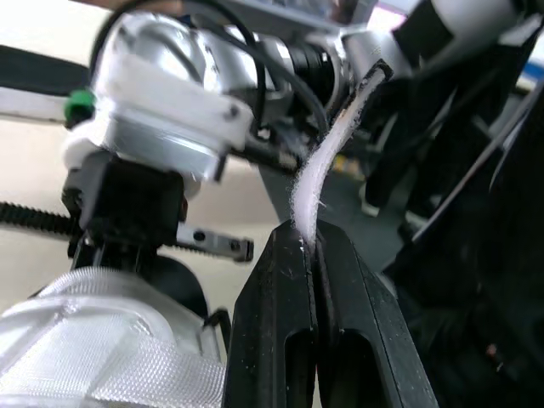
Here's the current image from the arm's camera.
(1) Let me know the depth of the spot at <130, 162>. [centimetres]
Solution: 13.9
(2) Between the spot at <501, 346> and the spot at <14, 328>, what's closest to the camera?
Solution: spot at <14, 328>
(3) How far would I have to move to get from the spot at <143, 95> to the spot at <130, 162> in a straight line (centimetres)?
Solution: 5.0
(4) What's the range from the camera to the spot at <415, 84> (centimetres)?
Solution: 27.7
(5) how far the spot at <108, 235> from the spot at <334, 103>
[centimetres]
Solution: 20.3
